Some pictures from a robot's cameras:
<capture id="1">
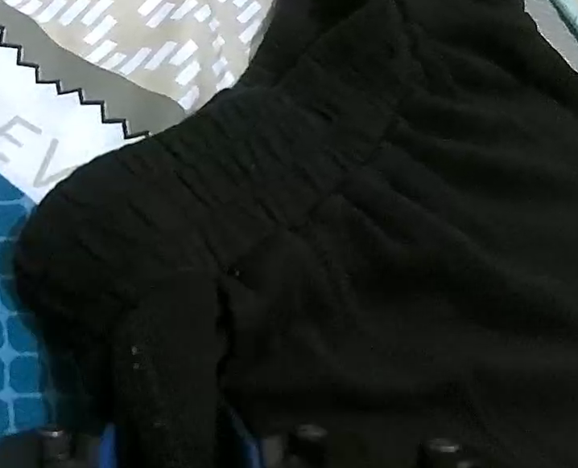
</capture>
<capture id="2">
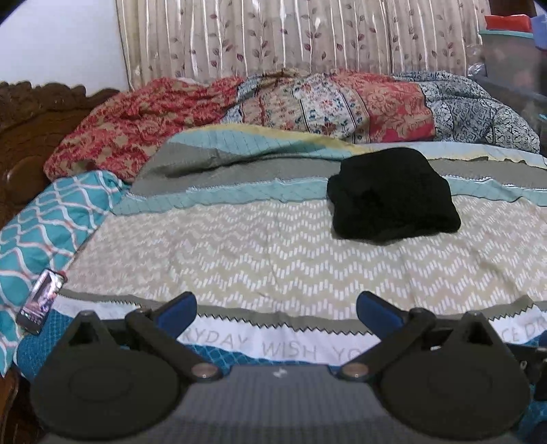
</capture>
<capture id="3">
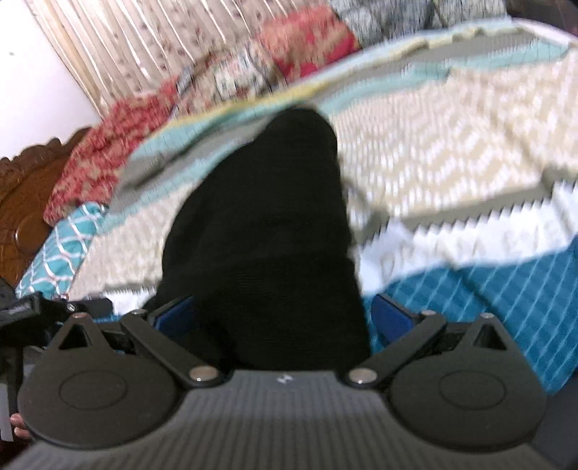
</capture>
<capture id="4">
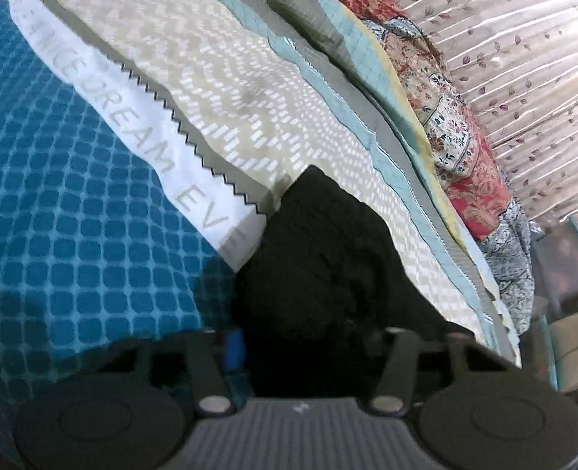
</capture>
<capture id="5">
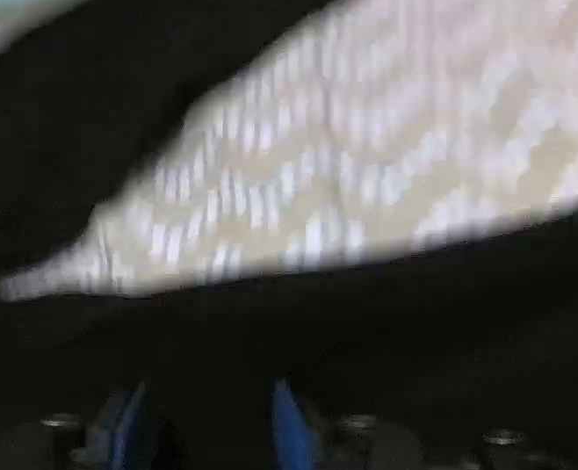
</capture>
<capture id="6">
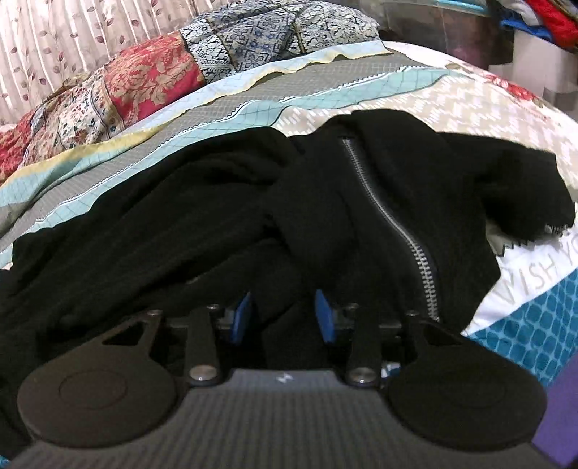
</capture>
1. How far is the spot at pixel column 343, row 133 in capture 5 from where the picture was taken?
24.7 centimetres.
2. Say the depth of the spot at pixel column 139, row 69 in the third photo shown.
Maybe 118.3 centimetres.
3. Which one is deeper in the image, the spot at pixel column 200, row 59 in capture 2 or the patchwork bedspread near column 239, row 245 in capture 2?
That would be the spot at pixel column 200, row 59 in capture 2.
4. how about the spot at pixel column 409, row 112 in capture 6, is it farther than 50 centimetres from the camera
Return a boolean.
false
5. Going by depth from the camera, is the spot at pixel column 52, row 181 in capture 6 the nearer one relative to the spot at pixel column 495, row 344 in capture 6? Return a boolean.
false
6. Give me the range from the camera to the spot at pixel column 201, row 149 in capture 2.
Approximately 70.4 centimetres.
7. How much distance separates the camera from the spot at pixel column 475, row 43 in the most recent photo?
Around 37.8 centimetres.
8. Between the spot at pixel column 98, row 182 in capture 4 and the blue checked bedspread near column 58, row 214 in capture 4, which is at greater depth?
The spot at pixel column 98, row 182 in capture 4.
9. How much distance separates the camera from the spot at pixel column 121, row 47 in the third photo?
It's roughly 106.1 centimetres from the lens.
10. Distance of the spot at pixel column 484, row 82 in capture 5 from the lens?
Estimated at 24.0 centimetres.
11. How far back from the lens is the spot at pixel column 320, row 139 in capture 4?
31.2 centimetres from the camera.
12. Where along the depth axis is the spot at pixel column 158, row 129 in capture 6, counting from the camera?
The spot at pixel column 158, row 129 in capture 6 sits about 48.1 centimetres away.
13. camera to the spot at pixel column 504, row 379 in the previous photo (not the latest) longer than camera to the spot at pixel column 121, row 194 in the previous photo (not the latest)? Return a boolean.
false
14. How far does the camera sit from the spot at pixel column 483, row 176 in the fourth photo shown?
I'd say 63.4 centimetres.
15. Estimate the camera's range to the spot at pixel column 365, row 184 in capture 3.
Estimated at 26.0 centimetres.
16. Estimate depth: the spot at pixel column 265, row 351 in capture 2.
The spot at pixel column 265, row 351 in capture 2 sits about 25.7 centimetres away.
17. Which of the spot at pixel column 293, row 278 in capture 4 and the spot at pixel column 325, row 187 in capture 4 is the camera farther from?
The spot at pixel column 325, row 187 in capture 4 is further away.
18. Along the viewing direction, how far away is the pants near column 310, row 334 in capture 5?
Close to 16.1 centimetres.
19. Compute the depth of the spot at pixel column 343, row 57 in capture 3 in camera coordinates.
60.6 centimetres or so.
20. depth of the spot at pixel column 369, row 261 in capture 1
About 18.5 centimetres from the camera.
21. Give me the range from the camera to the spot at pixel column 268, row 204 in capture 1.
Roughly 17.9 centimetres from the viewpoint.
